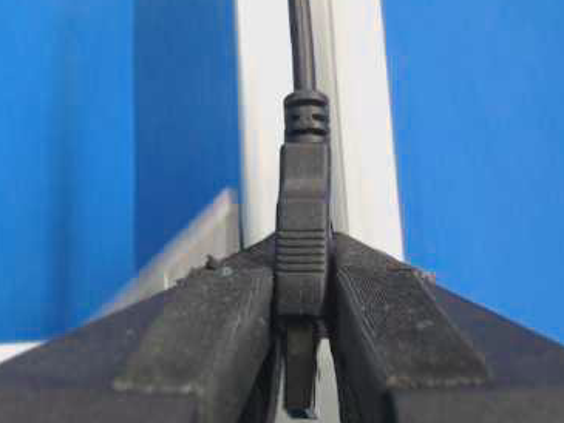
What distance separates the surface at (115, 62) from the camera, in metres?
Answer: 0.220 m
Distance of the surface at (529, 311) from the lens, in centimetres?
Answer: 20.6 cm
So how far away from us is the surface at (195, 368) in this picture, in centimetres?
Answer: 8.4 cm
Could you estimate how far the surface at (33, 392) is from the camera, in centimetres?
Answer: 7.5 cm
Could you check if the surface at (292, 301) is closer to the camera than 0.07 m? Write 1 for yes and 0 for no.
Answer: 0
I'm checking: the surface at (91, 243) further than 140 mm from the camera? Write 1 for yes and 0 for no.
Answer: 1
